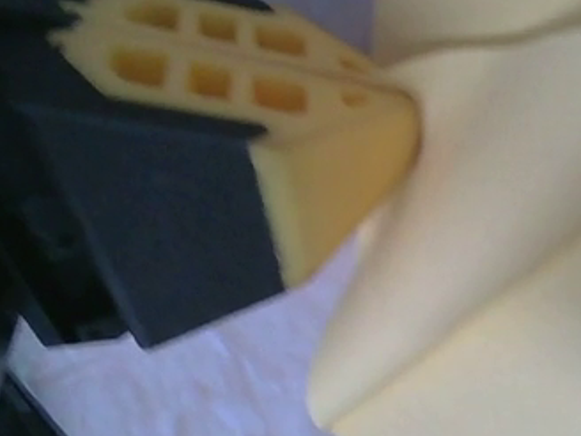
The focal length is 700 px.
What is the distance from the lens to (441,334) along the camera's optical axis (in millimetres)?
134

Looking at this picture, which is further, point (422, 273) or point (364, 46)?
point (364, 46)

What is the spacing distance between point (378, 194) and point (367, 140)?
0.044 ft

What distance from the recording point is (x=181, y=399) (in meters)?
0.255

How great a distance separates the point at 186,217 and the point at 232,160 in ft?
0.046

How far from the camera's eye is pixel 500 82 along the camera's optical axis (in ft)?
0.382

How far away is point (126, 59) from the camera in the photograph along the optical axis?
0.403ft

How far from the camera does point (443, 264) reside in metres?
0.123

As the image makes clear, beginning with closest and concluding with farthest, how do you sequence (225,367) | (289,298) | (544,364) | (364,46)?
(544,364) < (364,46) < (289,298) < (225,367)

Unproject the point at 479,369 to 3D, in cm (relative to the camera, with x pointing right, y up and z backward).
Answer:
(3.8, -3.0, -13.6)

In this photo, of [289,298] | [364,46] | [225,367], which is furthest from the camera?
[225,367]

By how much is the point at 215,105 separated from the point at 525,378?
0.245ft

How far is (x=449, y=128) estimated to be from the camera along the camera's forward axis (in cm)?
13.1

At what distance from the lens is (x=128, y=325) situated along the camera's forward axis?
138 millimetres

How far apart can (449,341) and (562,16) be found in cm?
6.7

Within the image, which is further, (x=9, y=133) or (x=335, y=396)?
(x=335, y=396)

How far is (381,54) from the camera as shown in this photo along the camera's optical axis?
147mm

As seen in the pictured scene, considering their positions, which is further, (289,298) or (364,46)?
(289,298)

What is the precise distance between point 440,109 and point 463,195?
2.4 cm

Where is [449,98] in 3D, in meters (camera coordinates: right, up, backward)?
(0.030, 0.023, -0.132)

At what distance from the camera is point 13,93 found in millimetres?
109

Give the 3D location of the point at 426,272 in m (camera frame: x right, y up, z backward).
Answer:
(0.025, -0.010, -0.127)

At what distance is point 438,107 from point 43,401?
1.136 ft
